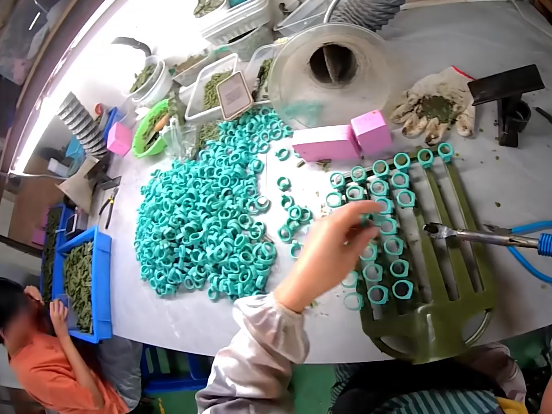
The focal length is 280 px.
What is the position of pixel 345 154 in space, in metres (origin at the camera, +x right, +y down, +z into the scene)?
(0.123, -0.096, 0.482)

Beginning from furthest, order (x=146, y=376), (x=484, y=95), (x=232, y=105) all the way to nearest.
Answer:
(x=146, y=376)
(x=232, y=105)
(x=484, y=95)

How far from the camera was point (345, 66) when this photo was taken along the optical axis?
55.6cm

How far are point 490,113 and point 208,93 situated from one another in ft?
2.393

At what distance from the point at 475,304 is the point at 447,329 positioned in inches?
2.20

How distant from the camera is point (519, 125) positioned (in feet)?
1.111

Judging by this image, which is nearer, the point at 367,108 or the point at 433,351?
the point at 433,351

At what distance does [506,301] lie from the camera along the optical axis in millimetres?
275

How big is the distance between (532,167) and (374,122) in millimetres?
292

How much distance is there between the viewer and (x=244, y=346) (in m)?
0.309

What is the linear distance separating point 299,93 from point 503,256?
51.6cm

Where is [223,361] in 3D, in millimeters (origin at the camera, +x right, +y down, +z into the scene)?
(-79, 197, 318)

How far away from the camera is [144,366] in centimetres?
105.3

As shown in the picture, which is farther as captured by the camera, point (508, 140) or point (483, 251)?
point (508, 140)

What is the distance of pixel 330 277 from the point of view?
0.302 metres

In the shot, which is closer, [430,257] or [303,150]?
[430,257]

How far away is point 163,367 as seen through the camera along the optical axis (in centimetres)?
147.7

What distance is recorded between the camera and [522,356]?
0.681m

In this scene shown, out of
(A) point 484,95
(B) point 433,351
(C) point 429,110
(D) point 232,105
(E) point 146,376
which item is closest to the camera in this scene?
(B) point 433,351

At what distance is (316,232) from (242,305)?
12.9cm

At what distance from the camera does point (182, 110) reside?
725 mm

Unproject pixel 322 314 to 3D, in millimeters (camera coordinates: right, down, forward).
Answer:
(71, 178, 434)

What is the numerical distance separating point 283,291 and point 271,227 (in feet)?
0.737
